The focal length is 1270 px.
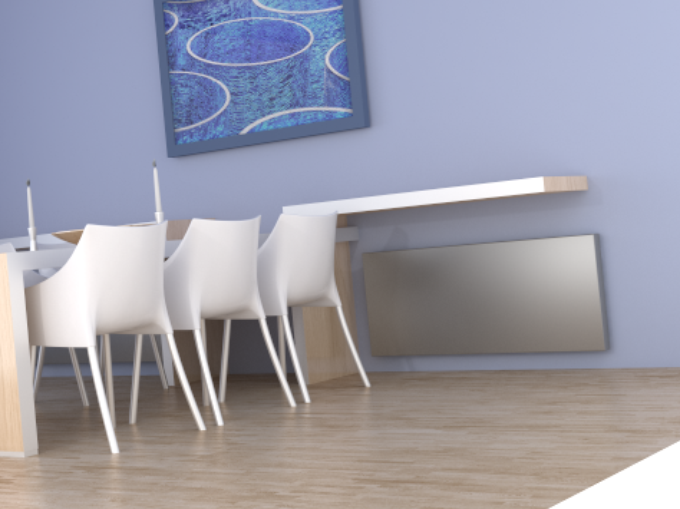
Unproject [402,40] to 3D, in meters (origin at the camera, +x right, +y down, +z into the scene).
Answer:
(0.29, -1.02, 6.13)

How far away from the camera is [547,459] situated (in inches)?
142

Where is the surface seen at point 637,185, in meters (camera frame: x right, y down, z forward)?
(1.25, -0.29, 5.58)

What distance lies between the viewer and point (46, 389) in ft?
22.2

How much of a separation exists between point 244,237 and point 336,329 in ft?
4.24

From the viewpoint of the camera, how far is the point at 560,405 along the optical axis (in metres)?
4.66

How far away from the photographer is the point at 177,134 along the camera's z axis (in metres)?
6.81

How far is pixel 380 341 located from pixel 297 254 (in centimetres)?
96

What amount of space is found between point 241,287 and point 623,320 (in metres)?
1.70

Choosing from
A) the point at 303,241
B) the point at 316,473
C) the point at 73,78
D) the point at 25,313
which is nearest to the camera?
the point at 316,473

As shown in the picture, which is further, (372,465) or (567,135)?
(567,135)

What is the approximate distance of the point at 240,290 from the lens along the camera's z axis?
5076 mm

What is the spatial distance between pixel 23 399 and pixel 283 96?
8.44ft

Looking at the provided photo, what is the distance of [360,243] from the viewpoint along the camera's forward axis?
20.7 feet

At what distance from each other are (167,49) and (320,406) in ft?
8.38

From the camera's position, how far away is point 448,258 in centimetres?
598

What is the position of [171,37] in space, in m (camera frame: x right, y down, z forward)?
(-0.91, -1.17, 6.80)

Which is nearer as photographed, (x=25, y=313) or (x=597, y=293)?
(x=25, y=313)

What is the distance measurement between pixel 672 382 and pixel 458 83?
5.69 feet

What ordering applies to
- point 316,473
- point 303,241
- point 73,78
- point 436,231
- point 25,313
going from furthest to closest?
point 73,78 → point 436,231 → point 303,241 → point 25,313 → point 316,473

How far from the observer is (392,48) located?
243 inches

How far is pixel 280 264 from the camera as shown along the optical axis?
17.7ft

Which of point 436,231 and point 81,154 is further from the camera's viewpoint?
point 81,154
